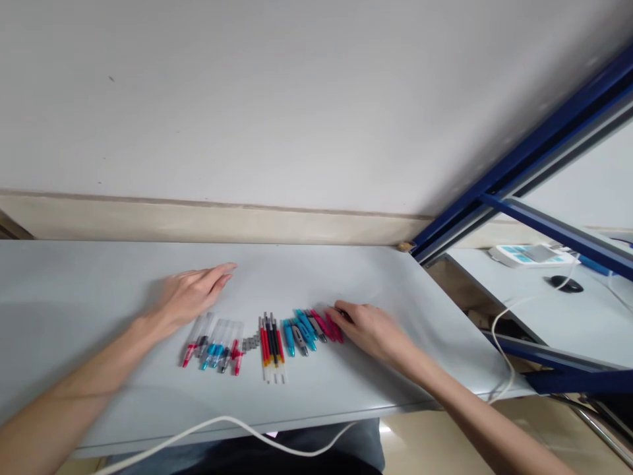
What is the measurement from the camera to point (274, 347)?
313mm

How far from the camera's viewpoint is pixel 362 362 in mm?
334

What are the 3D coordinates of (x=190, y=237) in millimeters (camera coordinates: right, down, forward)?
(-302, 1, 459)

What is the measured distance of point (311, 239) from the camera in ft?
1.72

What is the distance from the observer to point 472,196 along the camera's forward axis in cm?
48.9

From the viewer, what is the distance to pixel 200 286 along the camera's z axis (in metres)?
0.27

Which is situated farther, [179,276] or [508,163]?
[508,163]

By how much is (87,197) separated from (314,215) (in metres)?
0.46

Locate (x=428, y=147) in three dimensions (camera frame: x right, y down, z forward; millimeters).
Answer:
(201, -222, 428)

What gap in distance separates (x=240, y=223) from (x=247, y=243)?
0.09 m

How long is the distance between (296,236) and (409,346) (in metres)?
0.33

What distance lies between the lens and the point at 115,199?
14.15 inches

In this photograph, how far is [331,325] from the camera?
1.197 feet

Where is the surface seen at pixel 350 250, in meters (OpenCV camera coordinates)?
(0.083, 0.046, 0.561)

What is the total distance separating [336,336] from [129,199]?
1.701ft

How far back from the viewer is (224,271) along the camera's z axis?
299mm

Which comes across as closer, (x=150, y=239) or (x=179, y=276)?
(x=179, y=276)

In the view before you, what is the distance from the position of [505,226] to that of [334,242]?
1.921 feet

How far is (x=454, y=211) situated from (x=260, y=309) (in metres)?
0.49

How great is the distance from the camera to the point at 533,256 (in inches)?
26.99
